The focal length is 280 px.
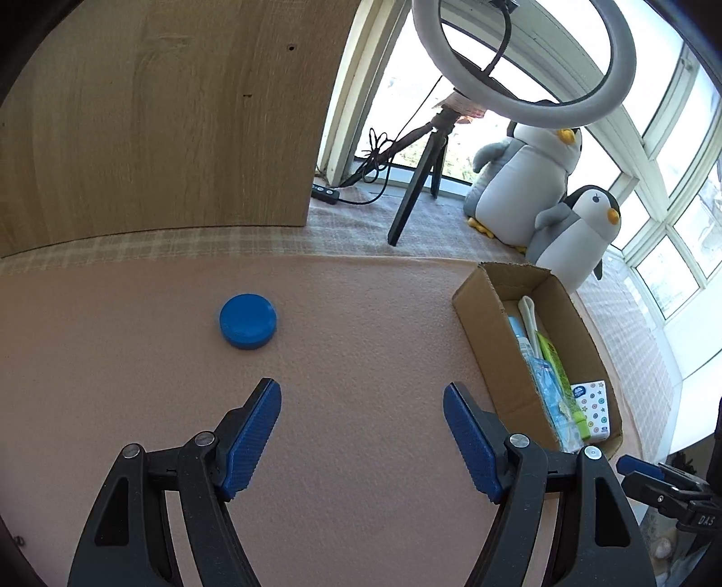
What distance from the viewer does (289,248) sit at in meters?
0.295

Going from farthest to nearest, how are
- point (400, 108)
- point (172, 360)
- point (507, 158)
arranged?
point (507, 158) → point (400, 108) → point (172, 360)

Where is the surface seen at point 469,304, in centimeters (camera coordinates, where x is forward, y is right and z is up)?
(28.5, 11.4, 0.4)

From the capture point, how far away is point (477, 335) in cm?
27.4

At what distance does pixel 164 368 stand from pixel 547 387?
344 millimetres

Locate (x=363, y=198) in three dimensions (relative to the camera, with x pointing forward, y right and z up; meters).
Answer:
(0.384, 0.000, 0.159)

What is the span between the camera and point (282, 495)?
6.21 inches

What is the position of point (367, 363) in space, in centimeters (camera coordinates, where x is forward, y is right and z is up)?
(24.0, 0.4, -4.8)

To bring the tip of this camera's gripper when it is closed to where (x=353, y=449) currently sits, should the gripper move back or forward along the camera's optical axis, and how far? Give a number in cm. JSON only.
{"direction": "forward", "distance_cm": 6.3}

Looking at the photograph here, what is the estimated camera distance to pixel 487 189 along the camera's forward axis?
40.9 cm

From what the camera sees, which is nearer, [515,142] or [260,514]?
[260,514]

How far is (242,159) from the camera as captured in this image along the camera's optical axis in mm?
237

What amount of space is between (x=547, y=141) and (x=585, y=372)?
0.351 meters

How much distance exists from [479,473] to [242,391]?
179mm

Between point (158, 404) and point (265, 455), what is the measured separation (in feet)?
0.307

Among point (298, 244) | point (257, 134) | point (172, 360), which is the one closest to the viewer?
point (172, 360)

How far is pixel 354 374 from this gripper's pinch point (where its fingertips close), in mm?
103

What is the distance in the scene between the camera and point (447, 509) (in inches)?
7.06

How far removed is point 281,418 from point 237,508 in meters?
0.080

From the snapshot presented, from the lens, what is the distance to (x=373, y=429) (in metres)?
0.207

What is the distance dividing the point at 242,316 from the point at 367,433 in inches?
5.46

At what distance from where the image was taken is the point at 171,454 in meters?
0.064

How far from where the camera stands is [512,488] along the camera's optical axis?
0.052 m

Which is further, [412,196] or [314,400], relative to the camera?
[412,196]

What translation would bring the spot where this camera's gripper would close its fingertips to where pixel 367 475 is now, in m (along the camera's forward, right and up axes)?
(0.053, 0.004, -0.091)

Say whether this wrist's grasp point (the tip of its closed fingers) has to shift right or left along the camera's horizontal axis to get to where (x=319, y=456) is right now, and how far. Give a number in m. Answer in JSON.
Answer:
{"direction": "left", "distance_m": 0.032}
